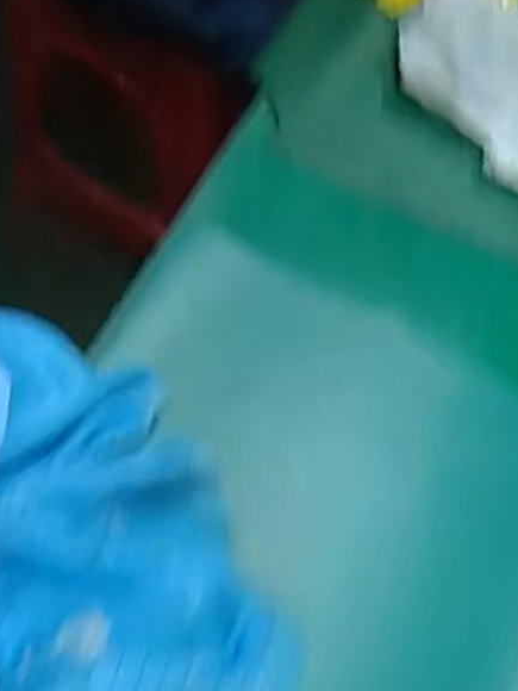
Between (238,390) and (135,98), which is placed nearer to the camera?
(238,390)

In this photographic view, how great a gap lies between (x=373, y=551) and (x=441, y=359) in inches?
3.72

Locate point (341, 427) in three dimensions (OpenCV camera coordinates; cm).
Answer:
(3.9, 3.7, 41.6)

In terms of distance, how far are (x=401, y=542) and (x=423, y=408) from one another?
62 mm

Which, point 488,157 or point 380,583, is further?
point 488,157

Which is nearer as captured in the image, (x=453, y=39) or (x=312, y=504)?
(x=312, y=504)

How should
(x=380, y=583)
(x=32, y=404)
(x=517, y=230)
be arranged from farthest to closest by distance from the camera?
(x=517, y=230) → (x=380, y=583) → (x=32, y=404)

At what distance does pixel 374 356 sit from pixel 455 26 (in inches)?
7.37

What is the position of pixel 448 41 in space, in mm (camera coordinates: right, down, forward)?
(104, -166, 447)

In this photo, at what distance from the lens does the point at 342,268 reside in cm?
42.6

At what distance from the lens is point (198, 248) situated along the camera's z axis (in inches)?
16.37

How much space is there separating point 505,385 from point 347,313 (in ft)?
0.270

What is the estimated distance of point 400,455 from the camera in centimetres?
41.3

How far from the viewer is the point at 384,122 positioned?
1.475 feet

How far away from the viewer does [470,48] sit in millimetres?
444

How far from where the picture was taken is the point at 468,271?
425 mm

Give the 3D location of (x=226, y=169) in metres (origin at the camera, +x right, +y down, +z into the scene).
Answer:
(-0.016, -0.089, 0.422)

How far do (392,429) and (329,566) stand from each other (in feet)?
0.225

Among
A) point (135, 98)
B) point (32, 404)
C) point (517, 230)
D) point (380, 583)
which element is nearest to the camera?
point (32, 404)

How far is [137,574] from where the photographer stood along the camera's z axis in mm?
239

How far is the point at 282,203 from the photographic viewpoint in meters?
0.425

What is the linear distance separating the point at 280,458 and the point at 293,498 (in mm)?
19

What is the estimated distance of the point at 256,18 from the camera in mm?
650
